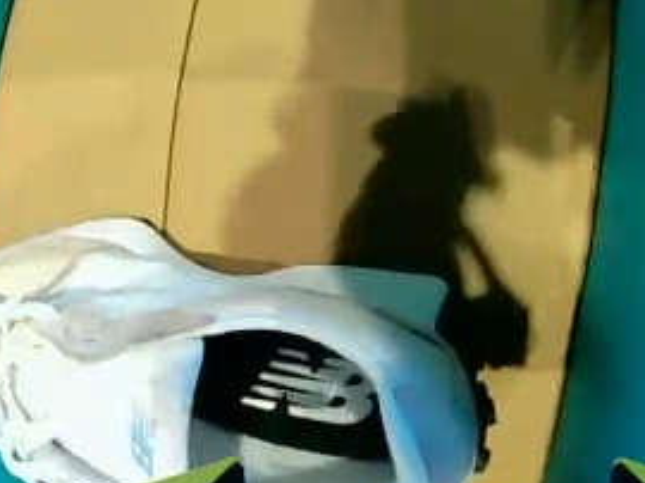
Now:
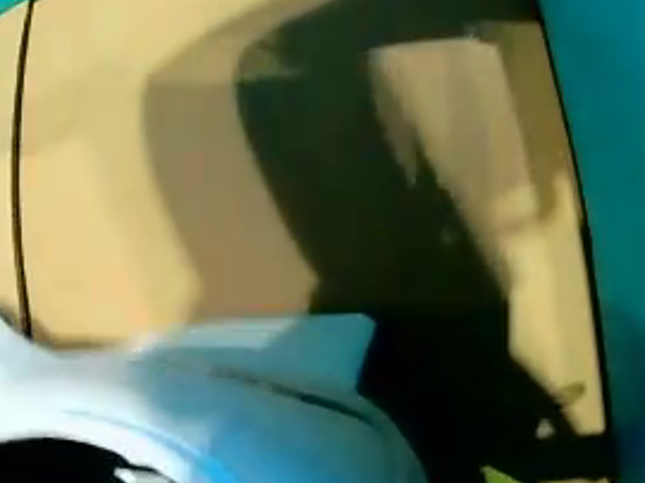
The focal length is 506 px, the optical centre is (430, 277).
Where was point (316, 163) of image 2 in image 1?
[431, 161]
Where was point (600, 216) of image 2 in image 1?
[600, 253]
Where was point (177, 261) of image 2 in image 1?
[314, 198]
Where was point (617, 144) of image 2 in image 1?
[624, 220]
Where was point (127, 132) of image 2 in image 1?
[291, 89]
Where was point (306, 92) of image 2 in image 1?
[436, 108]
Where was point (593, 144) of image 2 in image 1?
[611, 209]
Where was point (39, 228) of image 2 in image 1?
[194, 138]
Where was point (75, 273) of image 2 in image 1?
[222, 182]
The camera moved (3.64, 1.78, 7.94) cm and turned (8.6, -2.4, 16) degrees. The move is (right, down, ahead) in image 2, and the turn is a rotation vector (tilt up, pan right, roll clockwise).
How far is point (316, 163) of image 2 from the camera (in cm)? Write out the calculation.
Match in image 1: (431, 161)
Lens distortion: small
With the camera's turn undone = (431, 161) rotated by (-8.6, 2.4, -16) degrees = (431, 239)
Disparity in x = 431 - 316 = 115 px
Pixels from centre = 431 - 430 = 1 px
Depth = (focal length * move right - pixels from centre * move ahead) / disparity = (506 * 3.64 - 1 * 7.94) / 115 = (1841.84 - 7.94) / 115 = 1833.9 / 115 = 15.9 cm
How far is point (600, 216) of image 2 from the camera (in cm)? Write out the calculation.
Match in image 1: (600, 253)
Lens distortion: too large to triangulate
Estimated depth: about 14.5 cm
